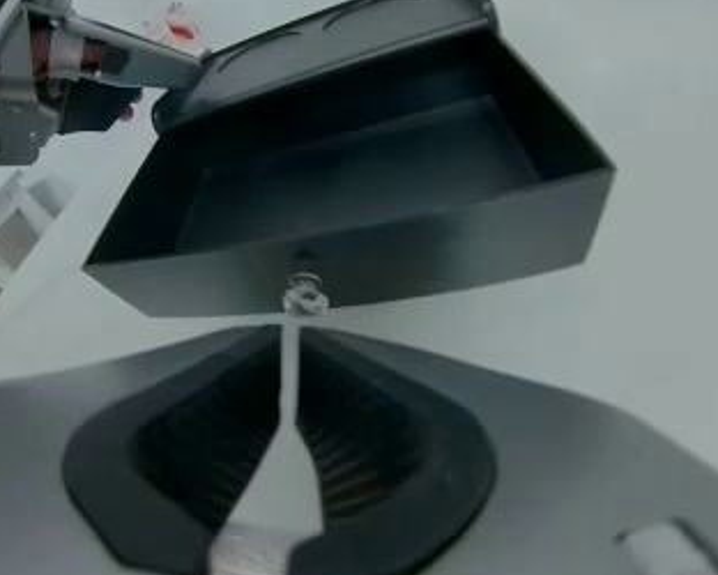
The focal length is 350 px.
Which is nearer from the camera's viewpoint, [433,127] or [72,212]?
[433,127]

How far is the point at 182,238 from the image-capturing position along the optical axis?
0.22 m

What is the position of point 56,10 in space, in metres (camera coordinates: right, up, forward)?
(-0.166, 0.140, 0.102)

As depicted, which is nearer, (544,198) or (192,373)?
(192,373)

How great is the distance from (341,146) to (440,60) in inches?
3.36

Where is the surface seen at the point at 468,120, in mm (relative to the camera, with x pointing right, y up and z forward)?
(71, 97, 197)

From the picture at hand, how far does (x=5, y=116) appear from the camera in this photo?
0.394ft

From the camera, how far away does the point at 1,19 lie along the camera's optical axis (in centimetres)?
7.8

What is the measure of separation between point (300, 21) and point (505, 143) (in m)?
0.22

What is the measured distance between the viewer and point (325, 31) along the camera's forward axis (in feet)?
0.71

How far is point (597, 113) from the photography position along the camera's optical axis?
0.18 m

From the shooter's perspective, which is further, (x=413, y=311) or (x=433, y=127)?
(x=433, y=127)

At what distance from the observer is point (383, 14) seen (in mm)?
201

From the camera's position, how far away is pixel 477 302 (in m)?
0.15

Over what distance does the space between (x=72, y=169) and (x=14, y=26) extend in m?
0.80

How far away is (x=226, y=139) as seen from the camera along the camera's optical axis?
0.708 ft

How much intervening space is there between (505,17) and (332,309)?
0.34 metres

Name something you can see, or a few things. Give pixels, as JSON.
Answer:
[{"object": "knob", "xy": [300, 297]}]
